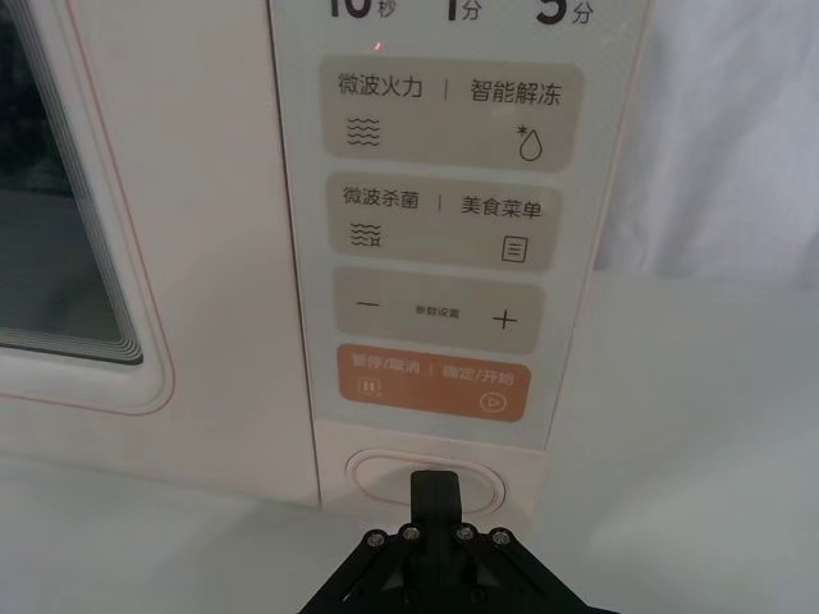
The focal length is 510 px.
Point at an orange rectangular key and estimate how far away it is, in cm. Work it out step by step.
Position in the image: (434, 381)
Edges: (338, 371), (526, 394)
Span in pixels = sqrt((526 - 338)^2 + (394 - 371)^2) = 189 px
Real span ≈ 5.8 cm
Distance from the camera = focal length * real span / span in pixels = 510 * 5.8 / 189 = 15.7 cm
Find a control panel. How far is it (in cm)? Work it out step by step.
Position in the image: (435, 244)
Edges: (293, 225), (600, 225)
Span in pixels = 600 - 293 = 307 px
Real span ≈ 7.8 cm
Distance from the camera = focal length * real span / span in pixels = 510 * 7.8 / 307 = 13.0 cm
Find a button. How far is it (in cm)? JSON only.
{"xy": [384, 479], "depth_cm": 18.4}
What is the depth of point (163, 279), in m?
0.154
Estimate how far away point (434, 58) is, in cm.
10.7
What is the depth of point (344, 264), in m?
0.138
